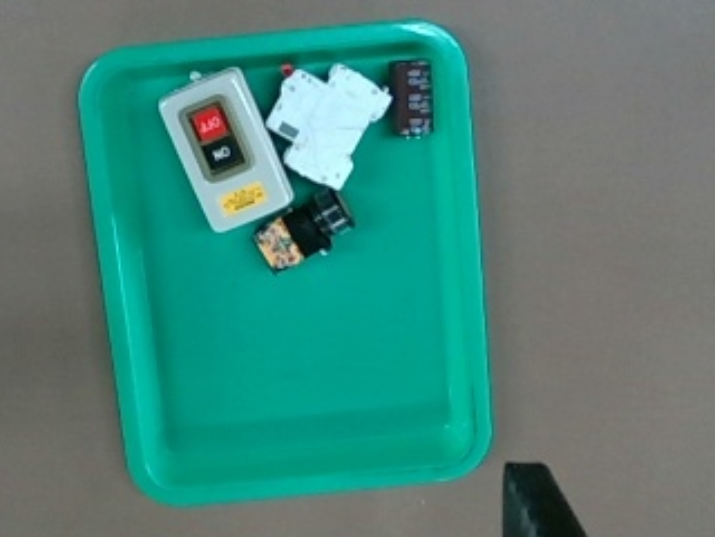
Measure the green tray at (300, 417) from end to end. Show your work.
Actual size ~ 33.2 cm
Edge pixels: (268, 34), (312, 493)
Apparent size = sqrt((312 - 268)**2 + (493 - 34)**2) = 461 px
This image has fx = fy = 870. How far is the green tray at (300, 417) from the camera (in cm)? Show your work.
Depth = focal length * actual size / apparent size = 870 * 33.2 / 461 = 62.7 cm
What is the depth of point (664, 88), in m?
0.62
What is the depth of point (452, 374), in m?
0.64
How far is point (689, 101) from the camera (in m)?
0.62
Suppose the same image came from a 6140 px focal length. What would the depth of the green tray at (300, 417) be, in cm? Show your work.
Depth = focal length * actual size / apparent size = 6140 * 33.2 / 461 = 442.2 cm
